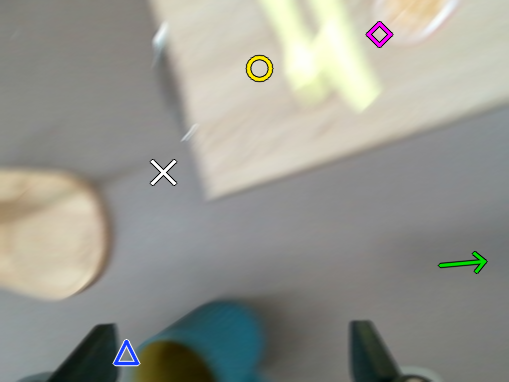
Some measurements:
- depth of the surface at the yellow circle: 34.8 cm
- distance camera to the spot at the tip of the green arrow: 31.8 cm
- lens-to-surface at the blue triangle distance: 40.1 cm
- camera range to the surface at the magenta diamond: 31.4 cm
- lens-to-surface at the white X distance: 38.4 cm
